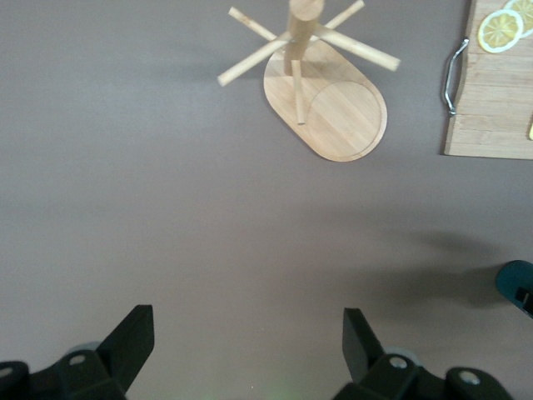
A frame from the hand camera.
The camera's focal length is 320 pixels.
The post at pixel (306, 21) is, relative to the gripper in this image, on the right.
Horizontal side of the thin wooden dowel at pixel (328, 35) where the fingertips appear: left
